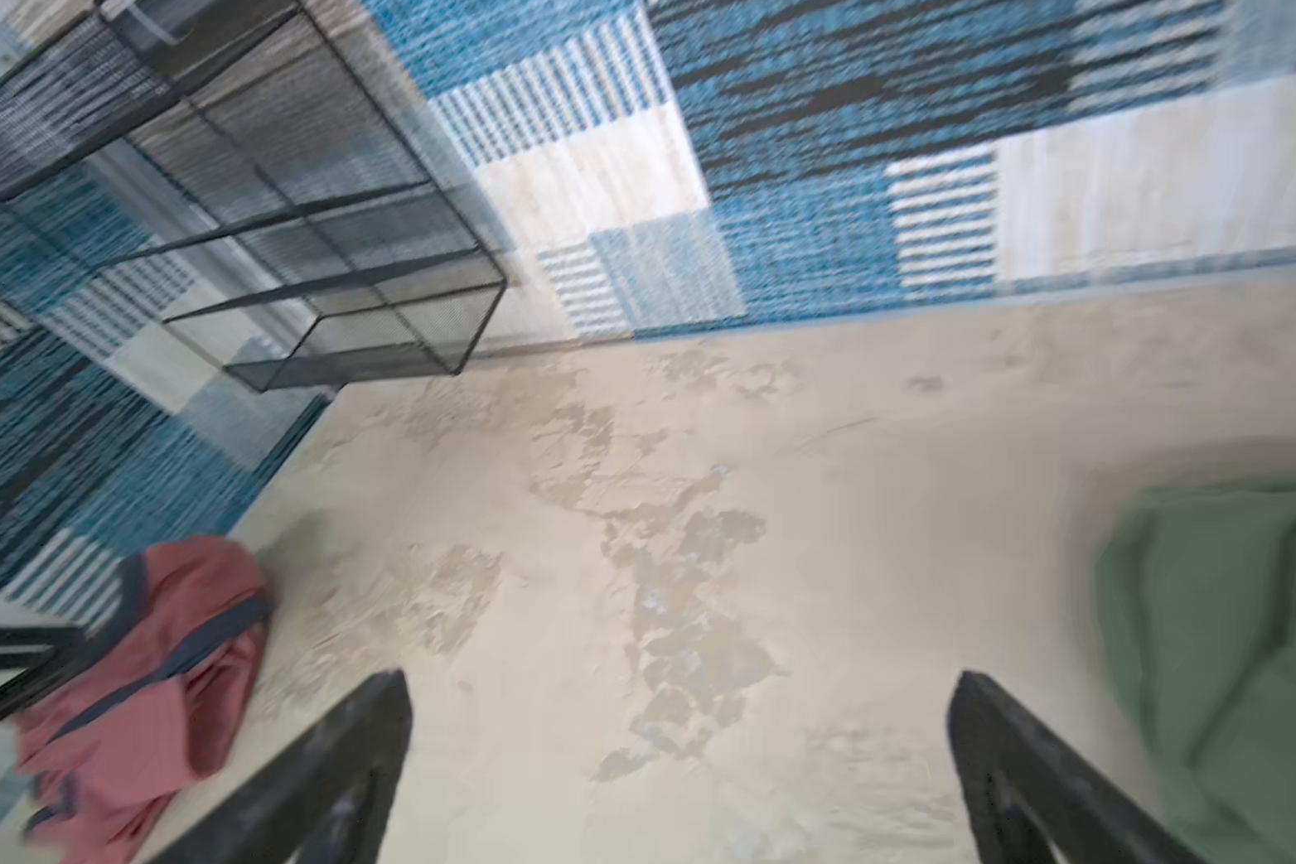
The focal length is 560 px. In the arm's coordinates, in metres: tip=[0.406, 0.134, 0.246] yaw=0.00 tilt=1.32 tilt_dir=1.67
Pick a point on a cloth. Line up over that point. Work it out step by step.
Cloth: at (1293, 599)
Going straight down, the gripper lands: below the picture
Gap right in the picture ≈ 0.169 m
Gap up in the picture ≈ 0.059 m
Picture right, in the arm's axes = (cos(yaw), sin(yaw)) = (cos(0.00), sin(0.00)) = (1.000, 0.000)
Picture up, in the arm's axes = (-sin(yaw), cos(yaw)) = (0.000, 1.000)
Move = gap right × picture right + gap up × picture up = 0.169 × (1.000, 0.000) + 0.059 × (0.000, 1.000) = (0.169, 0.059) m
New position = tip + move = (0.406, 0.134) + (0.169, 0.059) = (0.575, 0.193) m
Length of the move = √(0.169² + 0.059²) = 0.179 m
Lined up to begin with (within 0.02 m)? 0.179 ≥ 0.02, so no
